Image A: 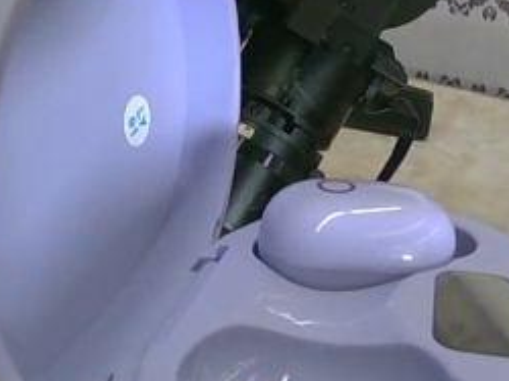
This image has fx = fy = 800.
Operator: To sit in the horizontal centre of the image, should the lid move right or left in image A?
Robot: right
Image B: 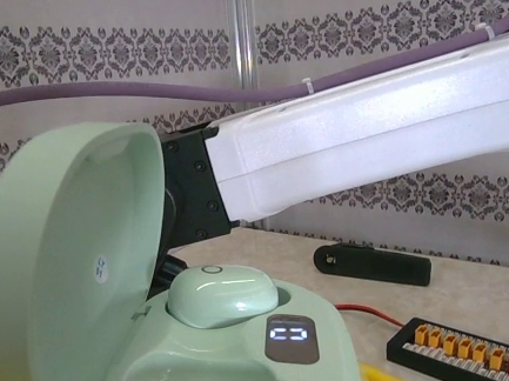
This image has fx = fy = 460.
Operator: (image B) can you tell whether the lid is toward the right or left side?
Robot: left
